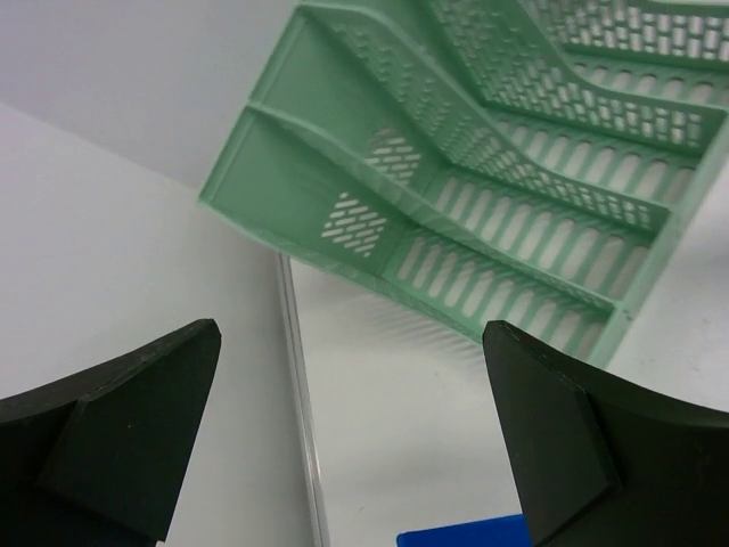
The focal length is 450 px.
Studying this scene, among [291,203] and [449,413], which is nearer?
[291,203]

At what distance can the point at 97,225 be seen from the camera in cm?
53.8

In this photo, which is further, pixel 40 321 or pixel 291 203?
pixel 40 321

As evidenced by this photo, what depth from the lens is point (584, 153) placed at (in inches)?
17.51

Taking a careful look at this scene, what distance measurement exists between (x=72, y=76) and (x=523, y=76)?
48.7 cm

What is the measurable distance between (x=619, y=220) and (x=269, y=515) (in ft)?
1.78

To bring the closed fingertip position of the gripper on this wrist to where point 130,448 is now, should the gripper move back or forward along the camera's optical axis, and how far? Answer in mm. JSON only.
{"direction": "back", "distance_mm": 54}

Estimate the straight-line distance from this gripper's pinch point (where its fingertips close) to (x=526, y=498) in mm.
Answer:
71

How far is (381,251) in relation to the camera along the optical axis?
51.7 centimetres

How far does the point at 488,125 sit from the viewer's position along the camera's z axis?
335mm

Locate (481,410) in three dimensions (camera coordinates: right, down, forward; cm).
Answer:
(11.4, 13.2, 44.6)

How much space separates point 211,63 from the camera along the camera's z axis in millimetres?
512

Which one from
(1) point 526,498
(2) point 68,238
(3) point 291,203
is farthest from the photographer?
(2) point 68,238

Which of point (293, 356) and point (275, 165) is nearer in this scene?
point (275, 165)

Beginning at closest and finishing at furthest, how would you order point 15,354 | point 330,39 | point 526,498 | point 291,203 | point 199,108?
point 526,498
point 330,39
point 291,203
point 15,354
point 199,108

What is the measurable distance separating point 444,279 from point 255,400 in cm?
33.2

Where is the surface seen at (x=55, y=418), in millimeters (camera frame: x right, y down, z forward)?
(-52, 23, 73)

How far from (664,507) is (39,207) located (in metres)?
0.60

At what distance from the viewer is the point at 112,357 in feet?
1.62

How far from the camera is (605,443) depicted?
0.242 feet

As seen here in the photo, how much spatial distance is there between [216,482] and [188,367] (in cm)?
49.1

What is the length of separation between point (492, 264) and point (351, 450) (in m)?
0.27

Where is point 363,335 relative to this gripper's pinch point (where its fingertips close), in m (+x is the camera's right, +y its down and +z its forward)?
(0.002, 0.052, 0.393)

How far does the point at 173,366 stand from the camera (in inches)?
4.56

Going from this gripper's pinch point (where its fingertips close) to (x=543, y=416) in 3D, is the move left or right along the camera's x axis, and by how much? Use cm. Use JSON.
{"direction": "right", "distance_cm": 4.6}

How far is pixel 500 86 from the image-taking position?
18.14 inches

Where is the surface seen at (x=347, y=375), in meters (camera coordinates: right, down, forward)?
(-0.024, 0.117, 0.542)
